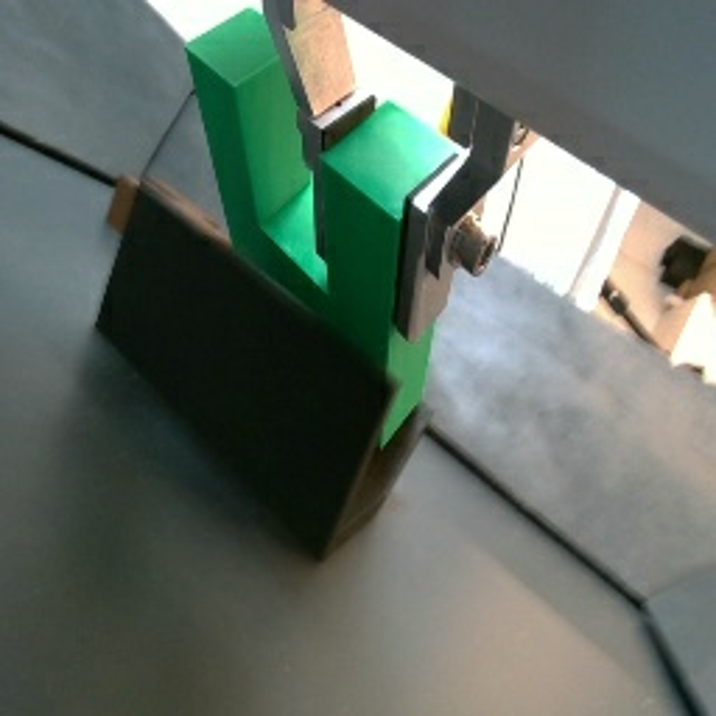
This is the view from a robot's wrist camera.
[INFO] point <309, 493> camera range: 5.5 inches.
[INFO] point <488, 426> z-depth: 14.2 inches.
[INFO] point <697, 300> camera distance: 154.1 inches.
[INFO] point <650, 236> z-depth: 188.4 inches.
[INFO] Distance (point <488, 426>, point <146, 448>): 11.4 inches.
